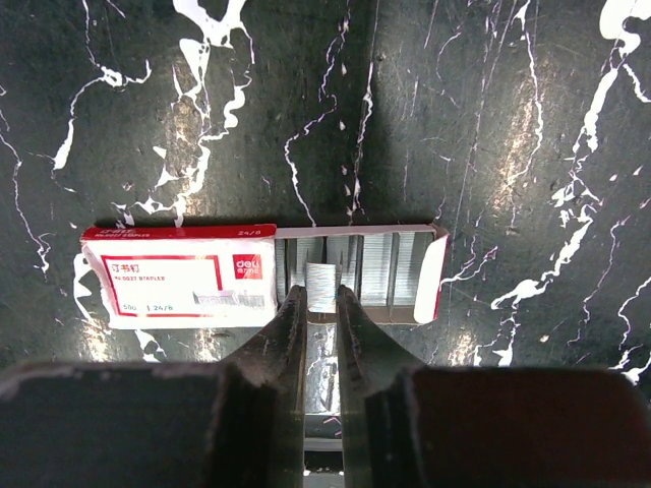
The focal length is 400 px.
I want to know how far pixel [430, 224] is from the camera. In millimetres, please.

~150 millimetres

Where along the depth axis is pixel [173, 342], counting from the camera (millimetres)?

~172 millimetres

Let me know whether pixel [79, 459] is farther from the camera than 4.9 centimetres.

no

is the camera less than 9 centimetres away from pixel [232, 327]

no

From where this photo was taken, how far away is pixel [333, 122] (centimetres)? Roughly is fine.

~13 centimetres

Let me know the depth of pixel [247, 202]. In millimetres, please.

~143 millimetres

